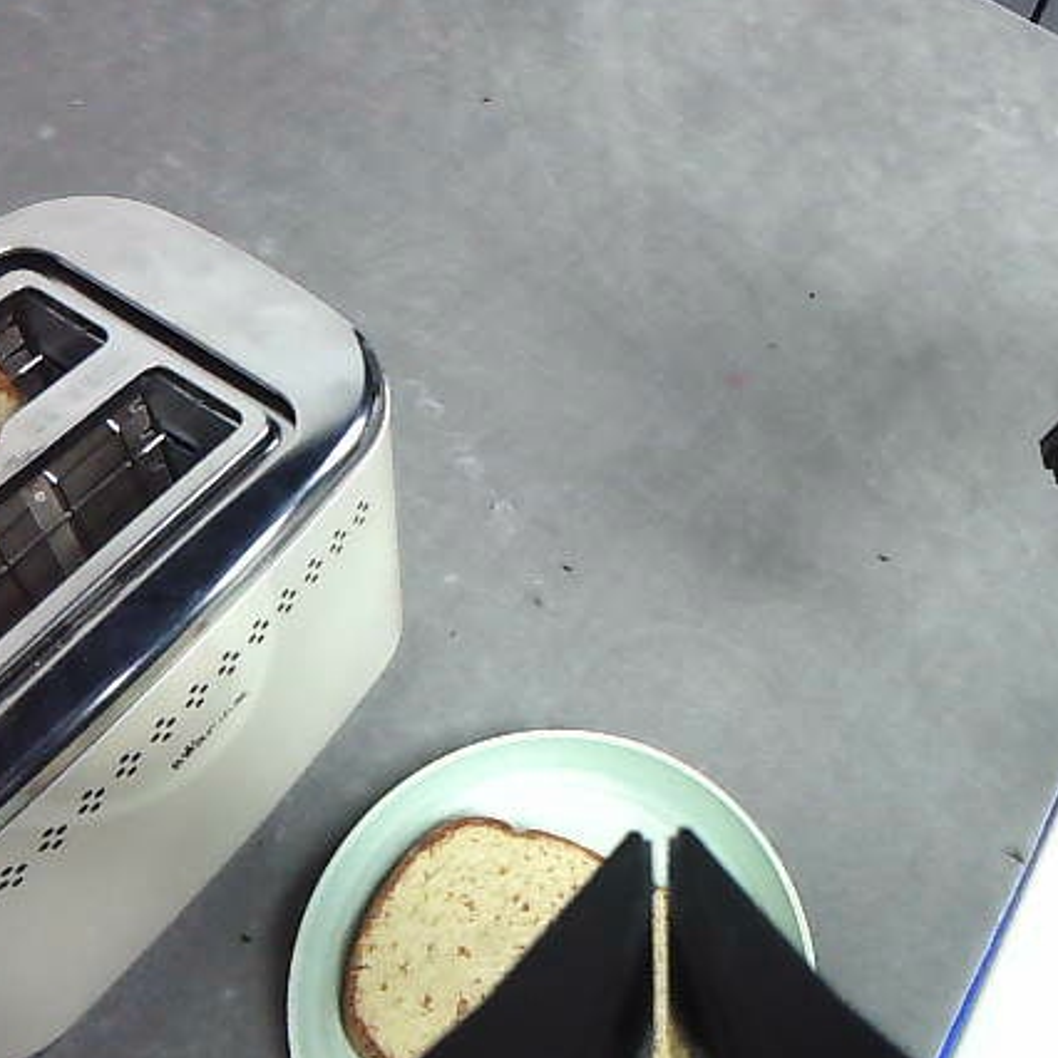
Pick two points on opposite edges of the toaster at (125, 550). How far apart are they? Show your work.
Physical size ~ 27.3 cm
Opposite edges: (125, 199), (125, 972)
Apparent size = 972 - 199 = 773 px
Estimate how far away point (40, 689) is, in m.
0.295
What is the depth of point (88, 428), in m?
0.347
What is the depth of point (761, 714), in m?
0.534
